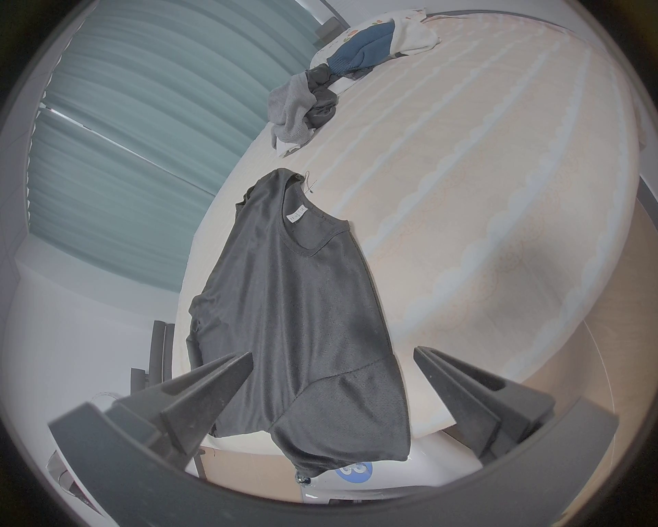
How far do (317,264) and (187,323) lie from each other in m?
0.69

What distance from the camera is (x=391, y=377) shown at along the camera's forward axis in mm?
112

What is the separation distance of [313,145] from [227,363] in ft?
1.25

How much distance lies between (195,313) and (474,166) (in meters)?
0.71

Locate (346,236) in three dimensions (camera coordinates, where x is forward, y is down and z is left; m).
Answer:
(0.182, -0.028, -0.019)

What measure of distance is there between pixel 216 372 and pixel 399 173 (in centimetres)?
21.9

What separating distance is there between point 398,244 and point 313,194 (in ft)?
0.54

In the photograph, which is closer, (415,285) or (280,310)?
(415,285)

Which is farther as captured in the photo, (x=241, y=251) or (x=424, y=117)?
(x=241, y=251)

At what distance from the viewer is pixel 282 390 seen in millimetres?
167

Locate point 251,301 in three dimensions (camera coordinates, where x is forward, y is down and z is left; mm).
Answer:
(266, 59, 122)

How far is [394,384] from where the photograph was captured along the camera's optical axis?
109 millimetres

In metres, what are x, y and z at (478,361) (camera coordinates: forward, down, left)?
(0.084, 0.063, -0.098)

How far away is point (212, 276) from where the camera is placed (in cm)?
43.7

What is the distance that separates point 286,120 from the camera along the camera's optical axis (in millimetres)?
309

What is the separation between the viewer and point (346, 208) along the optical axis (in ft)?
0.67

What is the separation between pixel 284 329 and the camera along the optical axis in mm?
188

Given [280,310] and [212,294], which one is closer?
[280,310]

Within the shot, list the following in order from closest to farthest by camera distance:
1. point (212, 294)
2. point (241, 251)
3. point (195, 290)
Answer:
1. point (241, 251)
2. point (212, 294)
3. point (195, 290)

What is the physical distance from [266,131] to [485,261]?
1.09 metres

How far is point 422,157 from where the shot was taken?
15.6 cm

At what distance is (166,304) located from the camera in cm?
184.5

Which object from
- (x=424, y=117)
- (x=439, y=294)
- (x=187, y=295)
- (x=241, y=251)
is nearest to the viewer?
(x=439, y=294)
